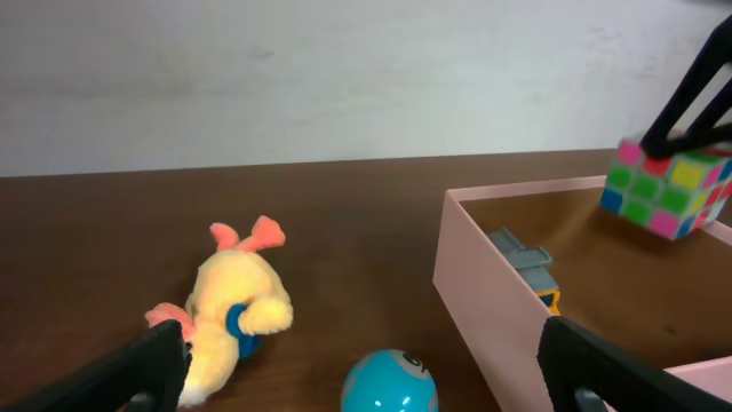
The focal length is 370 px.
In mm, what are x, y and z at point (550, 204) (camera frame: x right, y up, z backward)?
(165, 2, -334)

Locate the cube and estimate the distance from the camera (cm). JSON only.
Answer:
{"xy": [669, 185], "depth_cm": 24.6}

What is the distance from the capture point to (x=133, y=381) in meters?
0.07

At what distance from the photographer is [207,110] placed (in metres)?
0.56

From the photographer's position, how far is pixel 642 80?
65.9 cm

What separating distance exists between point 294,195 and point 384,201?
127 millimetres

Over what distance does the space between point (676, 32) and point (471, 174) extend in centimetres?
44.1

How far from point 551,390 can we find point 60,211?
59.0cm

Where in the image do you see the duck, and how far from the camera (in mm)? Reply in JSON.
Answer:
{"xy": [238, 308], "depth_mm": 266}

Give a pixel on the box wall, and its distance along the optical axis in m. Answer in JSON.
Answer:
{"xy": [486, 299], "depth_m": 0.264}

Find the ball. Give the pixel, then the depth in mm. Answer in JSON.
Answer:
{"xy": [389, 383], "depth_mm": 207}

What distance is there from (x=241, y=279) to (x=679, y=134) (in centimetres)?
31.5

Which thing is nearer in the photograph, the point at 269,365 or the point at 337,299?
the point at 269,365

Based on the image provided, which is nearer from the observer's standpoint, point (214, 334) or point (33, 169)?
point (214, 334)

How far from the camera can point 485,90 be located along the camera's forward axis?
0.62m

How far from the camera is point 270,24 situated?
522mm

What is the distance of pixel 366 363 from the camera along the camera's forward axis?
225 millimetres

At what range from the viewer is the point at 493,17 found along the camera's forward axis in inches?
22.34

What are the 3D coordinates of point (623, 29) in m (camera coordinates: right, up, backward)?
(0.425, 0.296, -0.611)

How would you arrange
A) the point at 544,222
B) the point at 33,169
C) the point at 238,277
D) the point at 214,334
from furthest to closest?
the point at 33,169
the point at 544,222
the point at 238,277
the point at 214,334

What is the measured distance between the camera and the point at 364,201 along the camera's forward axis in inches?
20.01
